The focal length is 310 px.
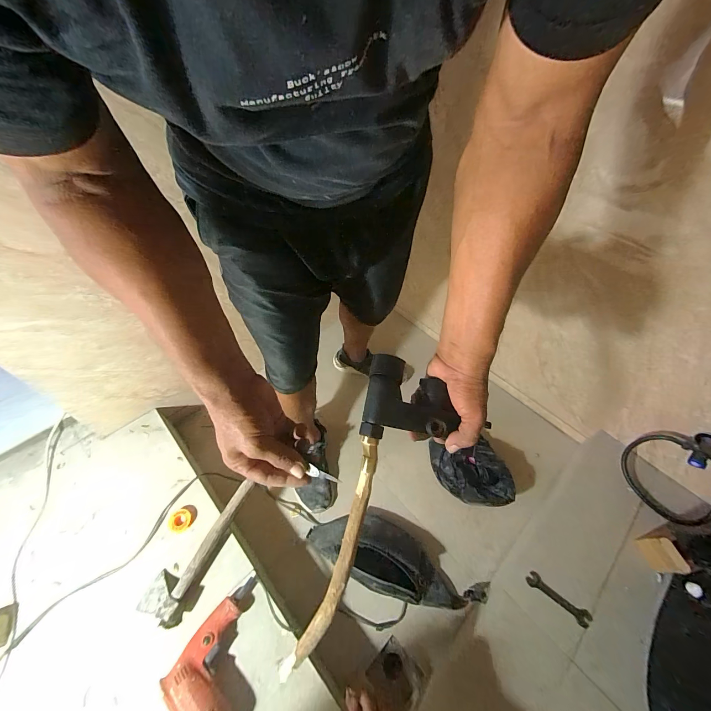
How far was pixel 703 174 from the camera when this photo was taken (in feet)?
1.900

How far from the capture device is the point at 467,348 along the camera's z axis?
1.226 ft

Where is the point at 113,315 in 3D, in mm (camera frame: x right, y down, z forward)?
(-564, -92, 720)

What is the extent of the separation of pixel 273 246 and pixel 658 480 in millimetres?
1207

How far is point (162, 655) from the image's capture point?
63.2 centimetres

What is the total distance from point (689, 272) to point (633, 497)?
2.067 ft

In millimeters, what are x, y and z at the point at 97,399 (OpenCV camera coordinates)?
(-680, 116, 816)

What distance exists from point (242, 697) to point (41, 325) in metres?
0.838

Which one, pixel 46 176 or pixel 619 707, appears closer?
pixel 46 176

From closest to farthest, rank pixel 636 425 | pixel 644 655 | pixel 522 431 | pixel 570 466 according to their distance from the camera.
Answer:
pixel 644 655 → pixel 636 425 → pixel 570 466 → pixel 522 431

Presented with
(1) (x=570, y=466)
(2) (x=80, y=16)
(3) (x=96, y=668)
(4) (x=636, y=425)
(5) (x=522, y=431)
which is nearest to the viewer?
(2) (x=80, y=16)

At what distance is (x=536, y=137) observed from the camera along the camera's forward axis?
263mm

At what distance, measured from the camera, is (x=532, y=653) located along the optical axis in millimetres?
705

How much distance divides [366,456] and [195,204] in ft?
1.317

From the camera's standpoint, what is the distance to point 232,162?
0.337 meters

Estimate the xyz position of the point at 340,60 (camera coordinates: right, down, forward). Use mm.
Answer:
(-9, -178, 187)

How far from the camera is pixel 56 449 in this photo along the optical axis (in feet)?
2.832

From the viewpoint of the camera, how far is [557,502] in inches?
36.95

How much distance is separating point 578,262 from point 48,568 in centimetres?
147.9

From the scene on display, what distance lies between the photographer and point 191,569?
0.693 meters

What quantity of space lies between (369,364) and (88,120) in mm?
971

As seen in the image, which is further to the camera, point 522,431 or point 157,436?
point 522,431

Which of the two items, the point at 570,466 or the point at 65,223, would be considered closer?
the point at 65,223
